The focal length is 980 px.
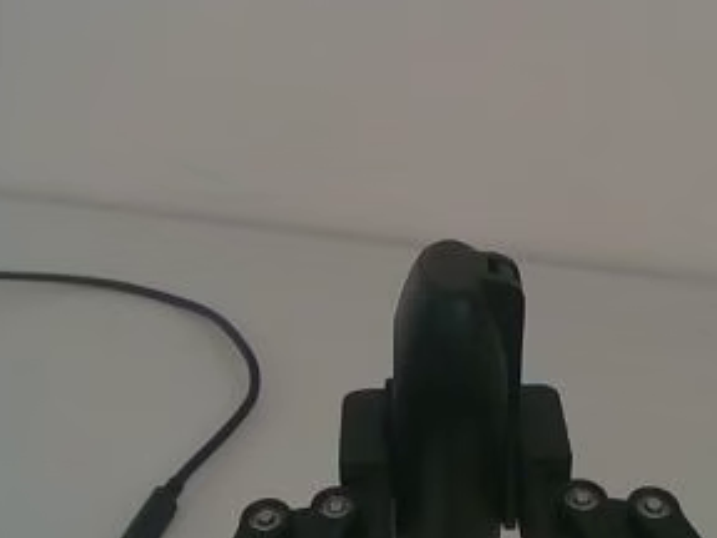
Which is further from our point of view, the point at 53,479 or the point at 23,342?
the point at 23,342

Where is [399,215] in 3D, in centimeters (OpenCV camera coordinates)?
(2.5, -3.2, 58.5)

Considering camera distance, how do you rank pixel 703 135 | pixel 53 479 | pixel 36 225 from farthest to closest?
pixel 36 225 > pixel 703 135 > pixel 53 479

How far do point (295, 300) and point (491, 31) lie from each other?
0.581 feet

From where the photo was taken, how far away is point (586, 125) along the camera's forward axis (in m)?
0.53

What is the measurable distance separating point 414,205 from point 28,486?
28.9 centimetres

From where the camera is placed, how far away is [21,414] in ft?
1.33

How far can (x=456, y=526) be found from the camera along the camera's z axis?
0.16 metres

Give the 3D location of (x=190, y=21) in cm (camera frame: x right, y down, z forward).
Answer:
(-9.6, -14.2, 56.3)

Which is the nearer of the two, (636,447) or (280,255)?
(636,447)

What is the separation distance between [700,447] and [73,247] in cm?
35.1

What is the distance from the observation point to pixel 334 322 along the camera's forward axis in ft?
1.57

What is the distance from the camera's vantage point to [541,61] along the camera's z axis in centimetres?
51.8

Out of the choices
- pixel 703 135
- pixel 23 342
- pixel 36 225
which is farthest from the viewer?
pixel 36 225

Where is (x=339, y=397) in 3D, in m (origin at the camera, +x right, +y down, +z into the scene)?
(-0.007, 0.054, 0.415)

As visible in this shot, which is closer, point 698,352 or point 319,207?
point 698,352

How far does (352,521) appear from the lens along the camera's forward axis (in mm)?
150

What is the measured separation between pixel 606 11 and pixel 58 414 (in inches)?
12.91

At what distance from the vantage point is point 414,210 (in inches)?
22.88

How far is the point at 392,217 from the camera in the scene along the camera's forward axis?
587 millimetres

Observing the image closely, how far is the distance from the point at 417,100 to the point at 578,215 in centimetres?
11.3

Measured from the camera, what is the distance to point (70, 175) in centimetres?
63.8

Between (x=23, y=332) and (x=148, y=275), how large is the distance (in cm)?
7.8
